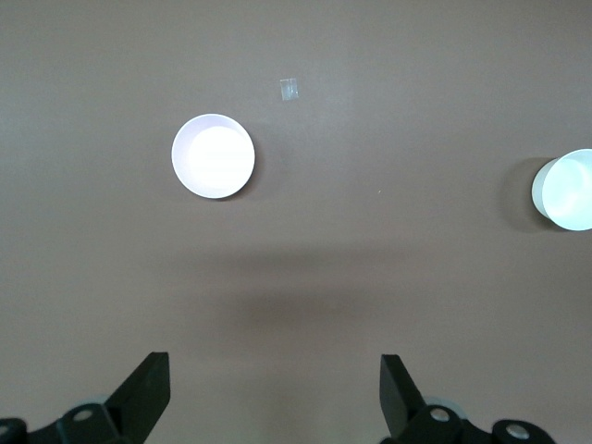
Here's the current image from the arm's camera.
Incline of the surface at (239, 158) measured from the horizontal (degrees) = 5 deg
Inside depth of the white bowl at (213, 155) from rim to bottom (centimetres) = 2.3 centimetres
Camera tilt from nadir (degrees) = 9 deg
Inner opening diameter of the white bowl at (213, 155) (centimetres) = 11.4 centimetres
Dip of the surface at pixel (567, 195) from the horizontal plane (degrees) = 8 deg
